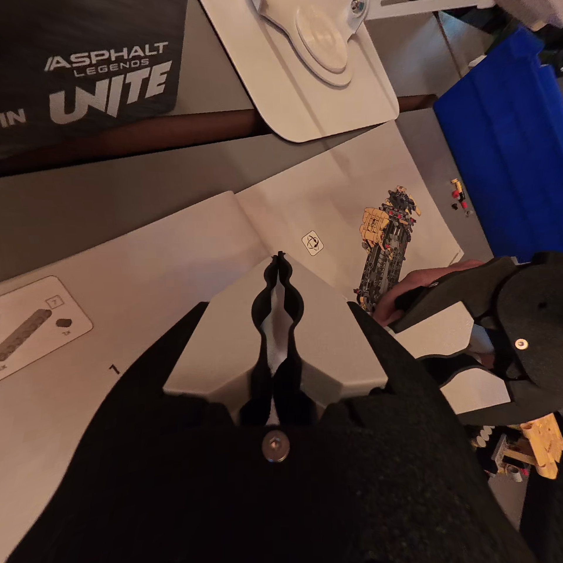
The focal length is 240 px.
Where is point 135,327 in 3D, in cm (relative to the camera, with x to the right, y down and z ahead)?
(-6.8, 2.2, 11.0)

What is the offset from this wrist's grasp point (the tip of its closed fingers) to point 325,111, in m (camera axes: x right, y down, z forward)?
(0.040, -0.142, 0.065)

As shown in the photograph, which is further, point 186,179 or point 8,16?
point 186,179

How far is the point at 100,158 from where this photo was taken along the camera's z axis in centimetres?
12.3

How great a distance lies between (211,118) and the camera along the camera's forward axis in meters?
0.158

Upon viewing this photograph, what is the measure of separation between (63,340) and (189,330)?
0.062 metres

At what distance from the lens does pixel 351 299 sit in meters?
0.192

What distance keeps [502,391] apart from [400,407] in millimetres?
123

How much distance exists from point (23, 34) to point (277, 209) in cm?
12.5

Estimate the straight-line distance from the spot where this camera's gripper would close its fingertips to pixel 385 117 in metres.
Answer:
0.246

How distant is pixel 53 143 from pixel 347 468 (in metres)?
0.164

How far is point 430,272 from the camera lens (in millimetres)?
179

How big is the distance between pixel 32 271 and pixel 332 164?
212mm

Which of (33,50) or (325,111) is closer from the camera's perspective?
(33,50)

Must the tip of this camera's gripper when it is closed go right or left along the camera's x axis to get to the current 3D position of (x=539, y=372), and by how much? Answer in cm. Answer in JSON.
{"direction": "right", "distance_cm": 13.9}

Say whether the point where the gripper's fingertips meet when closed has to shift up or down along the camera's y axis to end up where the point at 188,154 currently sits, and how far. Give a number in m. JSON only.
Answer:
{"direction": "up", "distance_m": 0.063}

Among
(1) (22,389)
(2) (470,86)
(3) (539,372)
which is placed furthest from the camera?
(2) (470,86)

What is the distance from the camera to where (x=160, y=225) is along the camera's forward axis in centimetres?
12.4

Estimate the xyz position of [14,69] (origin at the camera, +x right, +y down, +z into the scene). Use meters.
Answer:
(-0.086, -0.068, 0.076)

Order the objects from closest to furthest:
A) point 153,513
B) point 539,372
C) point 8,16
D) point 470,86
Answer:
point 153,513 → point 8,16 → point 539,372 → point 470,86

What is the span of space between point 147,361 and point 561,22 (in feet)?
0.981

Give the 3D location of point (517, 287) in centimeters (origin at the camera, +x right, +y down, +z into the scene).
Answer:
(12.6, 0.3, 12.6)

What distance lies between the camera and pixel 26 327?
0.094m

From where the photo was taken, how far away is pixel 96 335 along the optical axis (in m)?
0.104

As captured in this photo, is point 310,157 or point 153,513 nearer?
point 153,513

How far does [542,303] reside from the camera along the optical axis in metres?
0.126

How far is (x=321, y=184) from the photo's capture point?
19.8 cm
